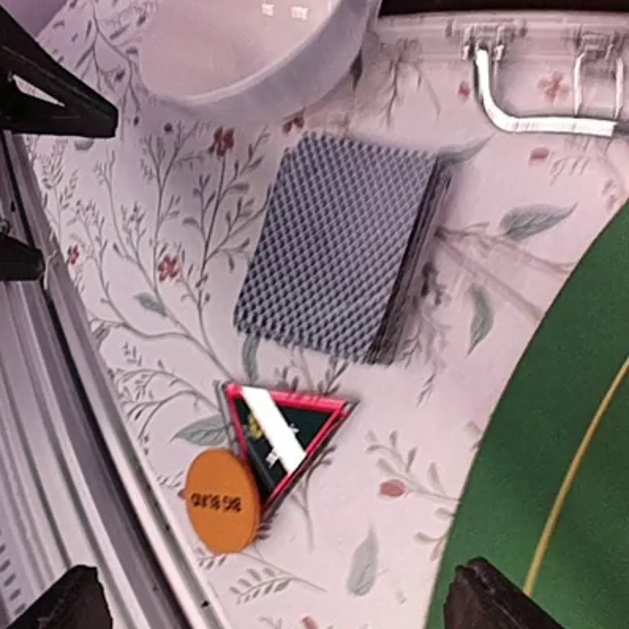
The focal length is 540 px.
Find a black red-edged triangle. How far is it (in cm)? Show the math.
Location: (282, 432)
Endpoints: (272, 509), (289, 393)
Size in the image = sqrt((289 - 272)**2 + (509 - 393)**2) = 117 px
Physical size ~ 5.1 cm
Depth = focal length * physical size / size in the image = 540 * 5.1 / 117 = 23.5 cm
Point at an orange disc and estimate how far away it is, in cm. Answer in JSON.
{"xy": [220, 501], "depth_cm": 22.7}
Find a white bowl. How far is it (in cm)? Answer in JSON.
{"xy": [252, 22], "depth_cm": 27.2}
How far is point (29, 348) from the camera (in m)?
0.344
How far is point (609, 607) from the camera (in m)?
0.144
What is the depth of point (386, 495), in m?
0.200
